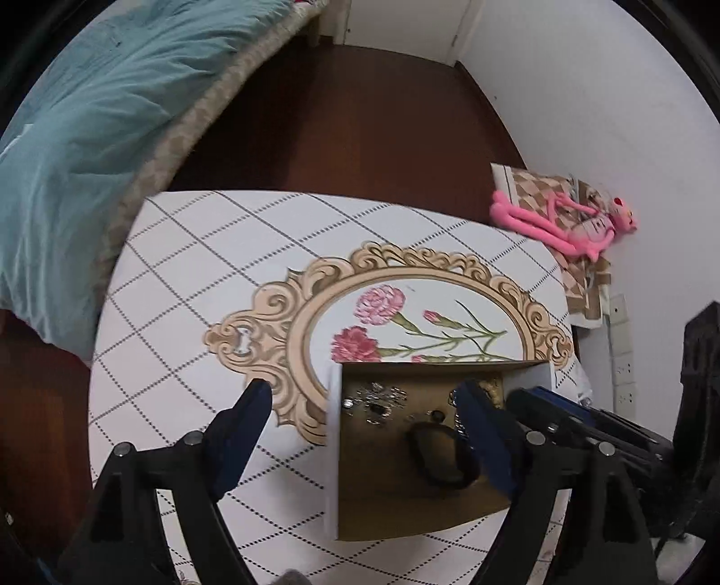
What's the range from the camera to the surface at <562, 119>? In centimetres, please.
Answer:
approx. 68.9 cm
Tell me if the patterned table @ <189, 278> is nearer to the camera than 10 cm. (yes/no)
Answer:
no
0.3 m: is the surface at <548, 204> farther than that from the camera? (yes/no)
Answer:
yes
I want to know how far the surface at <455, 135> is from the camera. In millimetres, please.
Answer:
approx. 1095 mm
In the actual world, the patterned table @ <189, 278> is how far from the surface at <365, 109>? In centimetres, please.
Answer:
approx. 121.4 cm
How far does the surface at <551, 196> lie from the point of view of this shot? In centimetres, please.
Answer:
approx. 67.8 cm
